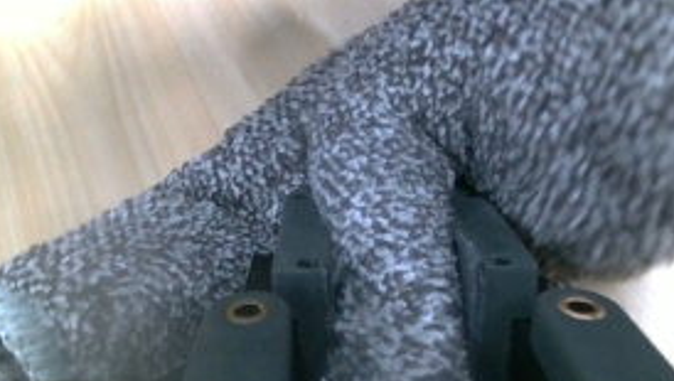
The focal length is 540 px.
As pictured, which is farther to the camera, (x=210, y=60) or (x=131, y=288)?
(x=210, y=60)

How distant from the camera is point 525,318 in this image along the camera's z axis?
0.218 ft

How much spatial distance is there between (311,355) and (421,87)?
0.134 feet

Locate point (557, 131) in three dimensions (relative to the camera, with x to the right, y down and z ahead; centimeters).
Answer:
(2.8, -0.8, 6.9)

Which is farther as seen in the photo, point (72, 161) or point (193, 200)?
point (72, 161)

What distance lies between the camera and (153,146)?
0.166 metres

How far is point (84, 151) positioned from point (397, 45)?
0.423 feet

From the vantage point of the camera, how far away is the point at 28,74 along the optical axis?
0.655 ft

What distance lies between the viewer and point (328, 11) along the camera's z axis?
0.556ft

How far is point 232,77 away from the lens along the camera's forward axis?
0.169 meters

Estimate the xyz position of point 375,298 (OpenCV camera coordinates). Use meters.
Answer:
(0.005, 0.014, 0.069)

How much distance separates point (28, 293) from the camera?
0.080 metres

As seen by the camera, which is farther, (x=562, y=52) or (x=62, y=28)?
(x=62, y=28)

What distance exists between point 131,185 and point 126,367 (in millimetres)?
91

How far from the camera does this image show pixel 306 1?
174 mm

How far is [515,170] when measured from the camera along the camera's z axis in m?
0.074
